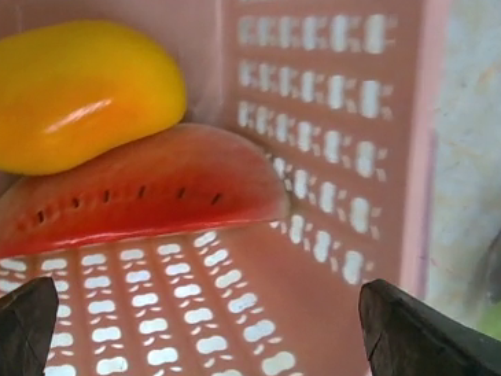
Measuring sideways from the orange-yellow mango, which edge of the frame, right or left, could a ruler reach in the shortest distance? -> left
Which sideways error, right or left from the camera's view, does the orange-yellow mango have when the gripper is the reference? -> left
